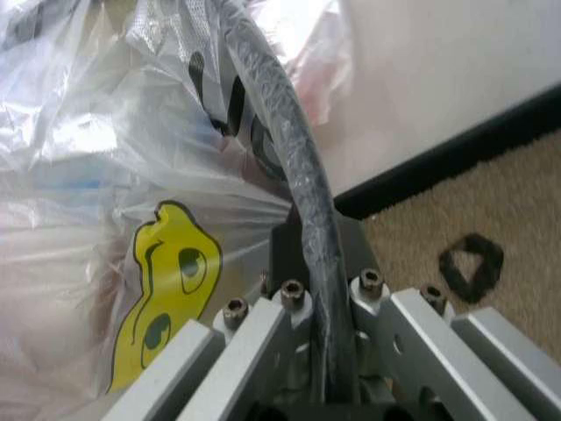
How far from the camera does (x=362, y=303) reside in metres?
0.088

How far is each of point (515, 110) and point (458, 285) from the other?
0.162 m

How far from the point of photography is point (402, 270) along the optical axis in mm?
388

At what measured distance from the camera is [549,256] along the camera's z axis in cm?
31.3

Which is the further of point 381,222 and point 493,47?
point 381,222

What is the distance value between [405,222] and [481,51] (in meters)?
0.186

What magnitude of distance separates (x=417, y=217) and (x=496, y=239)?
0.304ft

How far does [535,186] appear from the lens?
0.341 meters

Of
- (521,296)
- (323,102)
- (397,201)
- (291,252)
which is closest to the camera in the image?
(291,252)

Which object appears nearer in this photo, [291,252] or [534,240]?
[291,252]

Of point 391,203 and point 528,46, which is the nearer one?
point 528,46

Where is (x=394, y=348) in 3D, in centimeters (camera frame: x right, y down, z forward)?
(3.3, 2.8, 8.0)

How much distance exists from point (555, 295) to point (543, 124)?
0.144m

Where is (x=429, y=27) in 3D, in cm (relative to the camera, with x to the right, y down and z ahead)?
(15.0, -13.7, 27.7)

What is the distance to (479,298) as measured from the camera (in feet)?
1.082

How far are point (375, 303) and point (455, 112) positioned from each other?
310 millimetres

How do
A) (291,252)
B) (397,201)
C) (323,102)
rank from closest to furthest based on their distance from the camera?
(291,252)
(323,102)
(397,201)

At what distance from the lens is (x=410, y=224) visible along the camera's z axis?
40.6cm

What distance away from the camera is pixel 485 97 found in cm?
30.7

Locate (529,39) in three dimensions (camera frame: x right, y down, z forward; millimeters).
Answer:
(244, -126, 272)

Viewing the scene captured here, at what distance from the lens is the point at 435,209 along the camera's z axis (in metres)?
0.395

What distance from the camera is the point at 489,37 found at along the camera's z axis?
0.274m

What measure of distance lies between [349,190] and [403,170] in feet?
0.244
